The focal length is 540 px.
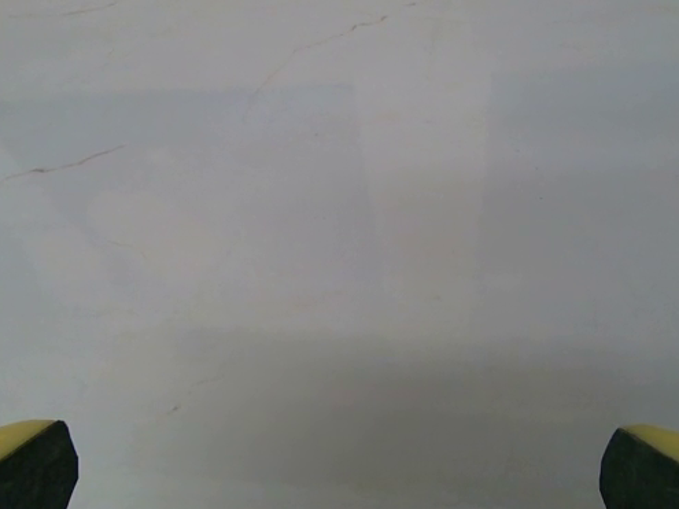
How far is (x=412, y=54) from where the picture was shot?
283 millimetres

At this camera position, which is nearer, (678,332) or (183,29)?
(678,332)

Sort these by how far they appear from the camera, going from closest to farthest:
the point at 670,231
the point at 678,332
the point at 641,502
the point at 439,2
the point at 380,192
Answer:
the point at 641,502 → the point at 678,332 → the point at 670,231 → the point at 380,192 → the point at 439,2

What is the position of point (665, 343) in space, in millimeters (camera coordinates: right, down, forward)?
(101, 28, 167)

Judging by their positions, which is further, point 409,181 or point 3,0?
point 3,0

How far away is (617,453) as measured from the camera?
0.090 metres

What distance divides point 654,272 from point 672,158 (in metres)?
0.059

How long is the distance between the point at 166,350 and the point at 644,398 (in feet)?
0.510

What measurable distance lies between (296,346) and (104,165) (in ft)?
0.489

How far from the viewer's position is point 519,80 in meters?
0.257

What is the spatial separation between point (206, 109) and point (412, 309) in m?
0.163

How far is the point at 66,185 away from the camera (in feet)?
0.849

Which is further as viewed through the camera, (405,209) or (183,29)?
(183,29)

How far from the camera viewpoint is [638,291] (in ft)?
0.590

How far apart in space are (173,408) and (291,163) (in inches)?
4.67

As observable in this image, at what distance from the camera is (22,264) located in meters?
0.231

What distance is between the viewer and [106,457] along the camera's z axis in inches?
6.71

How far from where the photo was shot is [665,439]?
0.084 m

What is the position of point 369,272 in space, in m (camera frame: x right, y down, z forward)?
(0.011, 0.007, 0.201)

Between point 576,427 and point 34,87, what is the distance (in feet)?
1.111

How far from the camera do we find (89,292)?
21.4 centimetres

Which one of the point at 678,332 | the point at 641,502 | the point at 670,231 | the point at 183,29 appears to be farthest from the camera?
the point at 183,29

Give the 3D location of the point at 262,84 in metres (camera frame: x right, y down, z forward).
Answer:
(-0.041, -0.091, 0.287)
